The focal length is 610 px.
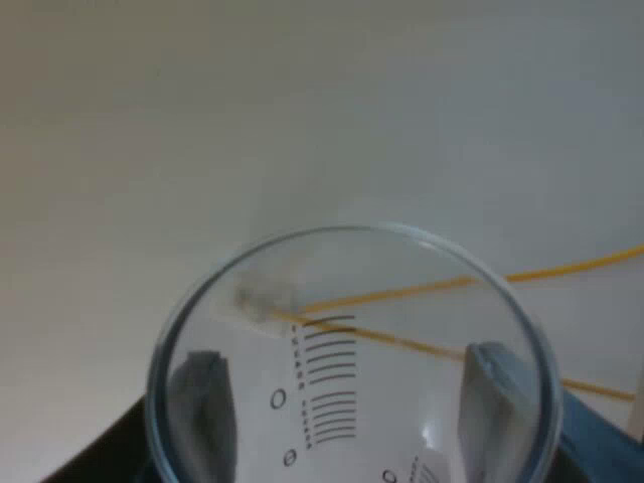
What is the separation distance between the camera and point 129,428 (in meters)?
0.09

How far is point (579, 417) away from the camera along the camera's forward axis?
0.09 m

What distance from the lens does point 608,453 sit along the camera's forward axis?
0.249 ft

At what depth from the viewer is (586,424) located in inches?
3.28

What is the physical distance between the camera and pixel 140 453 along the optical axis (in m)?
0.08

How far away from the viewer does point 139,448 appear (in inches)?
3.18

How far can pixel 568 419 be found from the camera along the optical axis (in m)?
0.09
